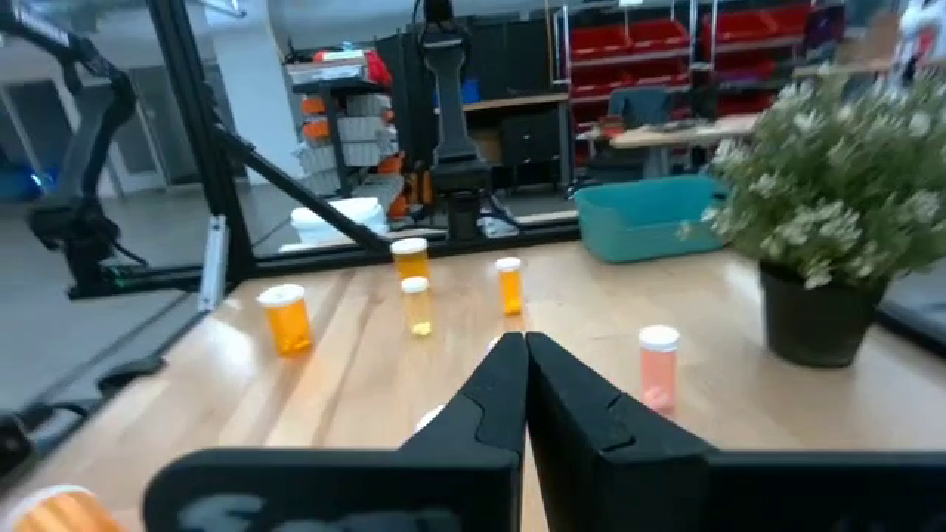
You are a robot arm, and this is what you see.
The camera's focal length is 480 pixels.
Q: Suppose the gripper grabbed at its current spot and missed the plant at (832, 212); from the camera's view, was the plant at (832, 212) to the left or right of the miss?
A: right
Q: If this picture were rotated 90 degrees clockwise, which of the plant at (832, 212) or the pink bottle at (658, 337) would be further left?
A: the pink bottle
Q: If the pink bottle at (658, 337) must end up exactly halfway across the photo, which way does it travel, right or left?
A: left
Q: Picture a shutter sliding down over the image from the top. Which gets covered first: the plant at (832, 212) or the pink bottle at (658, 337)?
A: the plant
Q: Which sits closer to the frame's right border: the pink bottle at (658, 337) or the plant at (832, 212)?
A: the plant
